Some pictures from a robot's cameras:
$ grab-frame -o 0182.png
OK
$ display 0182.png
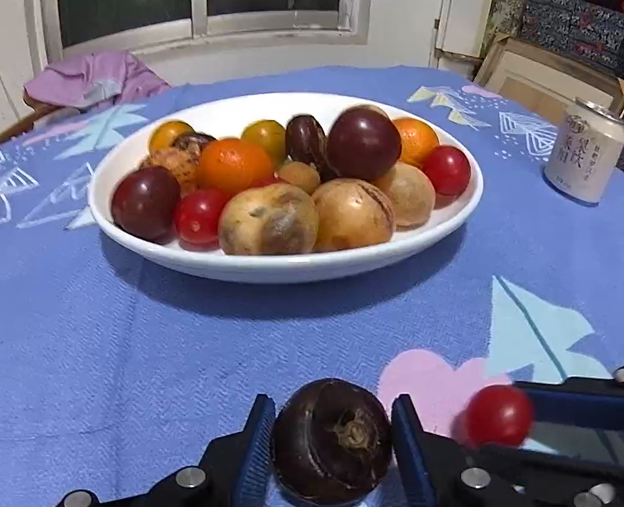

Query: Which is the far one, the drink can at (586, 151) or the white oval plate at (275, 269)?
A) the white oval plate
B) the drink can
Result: B)
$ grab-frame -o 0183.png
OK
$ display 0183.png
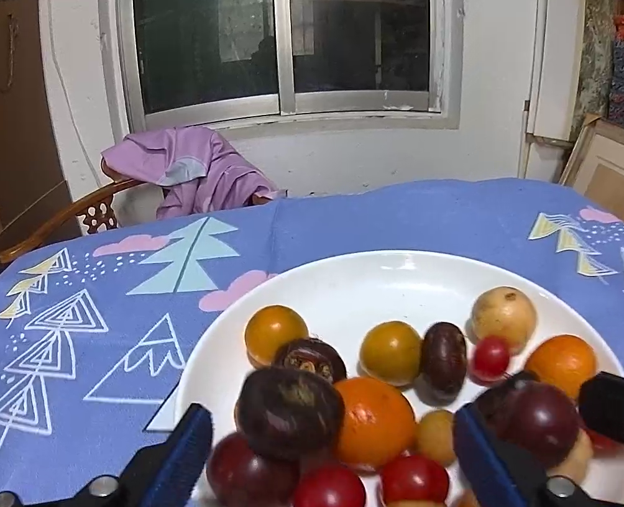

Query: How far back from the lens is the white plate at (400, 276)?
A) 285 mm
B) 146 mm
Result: A)
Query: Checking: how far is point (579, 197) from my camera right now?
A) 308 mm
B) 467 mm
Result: B)
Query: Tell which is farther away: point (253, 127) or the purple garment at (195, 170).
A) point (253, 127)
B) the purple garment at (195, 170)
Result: A)
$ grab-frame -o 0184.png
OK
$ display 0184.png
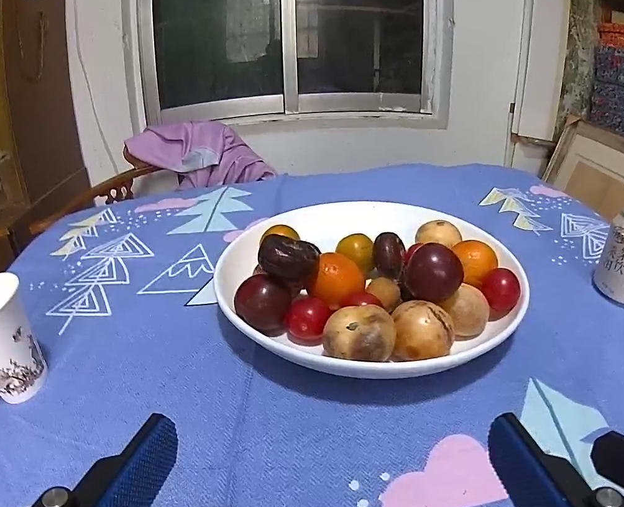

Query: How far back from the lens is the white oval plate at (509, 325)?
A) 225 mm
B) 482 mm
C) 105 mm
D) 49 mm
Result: A)
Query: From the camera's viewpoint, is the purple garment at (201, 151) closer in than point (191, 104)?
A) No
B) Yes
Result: B)
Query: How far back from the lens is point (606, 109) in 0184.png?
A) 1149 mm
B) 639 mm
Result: A)
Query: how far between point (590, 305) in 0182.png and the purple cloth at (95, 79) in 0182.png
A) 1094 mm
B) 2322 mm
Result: A)
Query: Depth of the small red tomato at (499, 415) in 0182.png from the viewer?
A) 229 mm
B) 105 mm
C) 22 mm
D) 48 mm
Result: B)
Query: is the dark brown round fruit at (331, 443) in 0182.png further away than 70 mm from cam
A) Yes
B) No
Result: A)
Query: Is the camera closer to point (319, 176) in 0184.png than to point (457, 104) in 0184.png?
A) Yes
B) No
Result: A)
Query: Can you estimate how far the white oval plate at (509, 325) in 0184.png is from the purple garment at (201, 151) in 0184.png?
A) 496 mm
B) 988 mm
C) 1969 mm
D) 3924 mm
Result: B)
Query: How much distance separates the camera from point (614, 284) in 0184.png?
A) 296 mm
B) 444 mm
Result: A)
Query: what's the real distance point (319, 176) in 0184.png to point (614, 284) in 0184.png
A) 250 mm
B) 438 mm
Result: B)
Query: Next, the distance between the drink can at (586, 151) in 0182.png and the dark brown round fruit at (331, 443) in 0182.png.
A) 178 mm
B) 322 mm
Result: B)
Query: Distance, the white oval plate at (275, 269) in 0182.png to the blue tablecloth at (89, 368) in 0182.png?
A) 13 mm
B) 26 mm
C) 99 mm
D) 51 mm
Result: C)
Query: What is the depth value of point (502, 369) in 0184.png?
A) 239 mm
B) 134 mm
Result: A)
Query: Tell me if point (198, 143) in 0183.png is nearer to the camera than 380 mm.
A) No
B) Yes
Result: A)
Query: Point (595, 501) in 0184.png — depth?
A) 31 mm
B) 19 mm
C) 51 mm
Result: C)
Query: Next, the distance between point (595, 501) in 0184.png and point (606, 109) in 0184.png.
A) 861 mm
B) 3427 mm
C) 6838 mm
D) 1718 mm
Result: D)
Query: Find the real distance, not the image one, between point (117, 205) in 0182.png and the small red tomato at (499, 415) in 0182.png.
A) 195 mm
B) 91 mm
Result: A)
